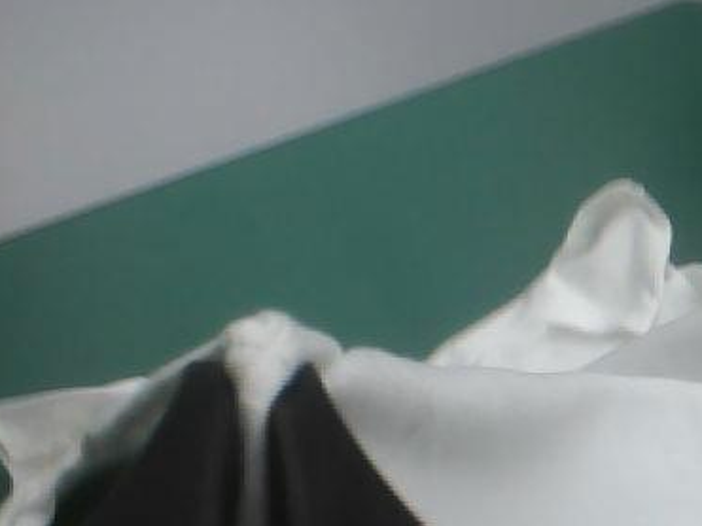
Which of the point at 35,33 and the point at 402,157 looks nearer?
the point at 402,157

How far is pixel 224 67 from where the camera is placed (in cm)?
190.8

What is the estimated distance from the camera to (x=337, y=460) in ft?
0.307

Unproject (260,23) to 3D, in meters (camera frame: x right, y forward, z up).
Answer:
(-0.196, 2.004, 0.524)

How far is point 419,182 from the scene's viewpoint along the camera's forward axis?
29.57 inches

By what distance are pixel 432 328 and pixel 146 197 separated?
0.246 metres

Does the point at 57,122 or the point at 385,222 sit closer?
the point at 385,222

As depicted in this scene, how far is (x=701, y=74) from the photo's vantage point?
0.854 m

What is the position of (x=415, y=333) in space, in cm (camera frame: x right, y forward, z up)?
(4.3, 65.9, -4.8)

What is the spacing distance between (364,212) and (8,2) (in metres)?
1.631

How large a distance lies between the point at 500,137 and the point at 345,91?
1121 millimetres

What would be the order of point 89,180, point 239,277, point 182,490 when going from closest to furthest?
point 182,490
point 239,277
point 89,180

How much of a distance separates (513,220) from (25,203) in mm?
1185

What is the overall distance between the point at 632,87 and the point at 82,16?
1.498 metres

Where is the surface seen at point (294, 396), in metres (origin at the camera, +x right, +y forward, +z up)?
(-0.006, 0.107, -0.015)

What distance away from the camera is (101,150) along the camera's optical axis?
1.749 m

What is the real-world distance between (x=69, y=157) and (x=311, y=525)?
5.755 feet

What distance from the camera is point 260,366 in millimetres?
114

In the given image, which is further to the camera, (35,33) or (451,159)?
(35,33)

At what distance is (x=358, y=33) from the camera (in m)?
1.997

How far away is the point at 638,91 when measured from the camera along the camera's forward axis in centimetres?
83.5

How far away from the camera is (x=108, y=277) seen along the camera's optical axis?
679 millimetres

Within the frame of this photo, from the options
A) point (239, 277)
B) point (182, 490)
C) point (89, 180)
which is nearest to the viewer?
point (182, 490)
